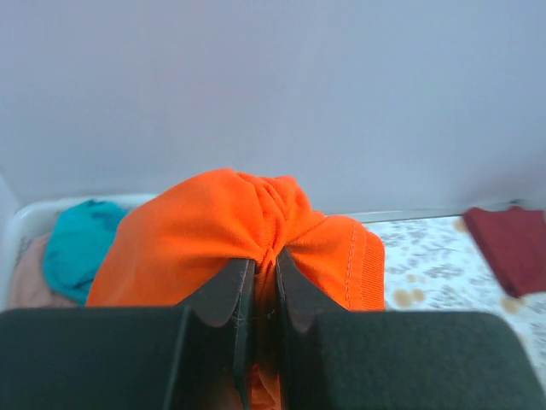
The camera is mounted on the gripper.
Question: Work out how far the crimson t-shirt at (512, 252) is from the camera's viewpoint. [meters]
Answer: 0.79 meters

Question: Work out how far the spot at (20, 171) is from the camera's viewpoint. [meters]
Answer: 0.46 meters

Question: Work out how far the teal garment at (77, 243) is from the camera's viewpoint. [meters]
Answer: 0.48 meters

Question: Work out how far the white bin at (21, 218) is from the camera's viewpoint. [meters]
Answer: 0.49 meters

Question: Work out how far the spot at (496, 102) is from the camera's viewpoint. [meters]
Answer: 0.56 meters

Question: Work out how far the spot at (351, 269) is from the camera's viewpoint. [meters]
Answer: 0.14 meters

